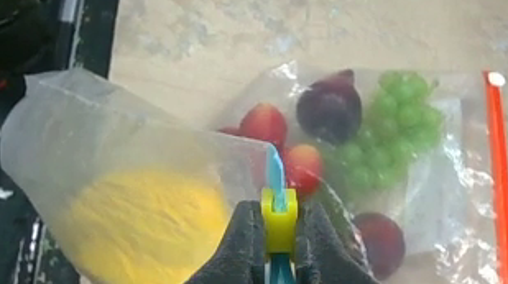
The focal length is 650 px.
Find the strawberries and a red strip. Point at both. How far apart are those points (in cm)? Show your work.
Strawberries: pixel (263, 123), depth: about 47.7 cm
Red strip: pixel (498, 202), depth: about 52.3 cm
Difference across the image: about 19.9 cm
Depth difference = 52.3 - 47.7 = 4.6 cm
Straight-line distance = sqrt(difference across the image^2 + depth difference^2) = sqrt(19.9^2 + 4.6^2) = 20.4 cm
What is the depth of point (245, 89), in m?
0.523
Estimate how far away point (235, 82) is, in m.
0.561
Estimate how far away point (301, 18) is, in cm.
59.4
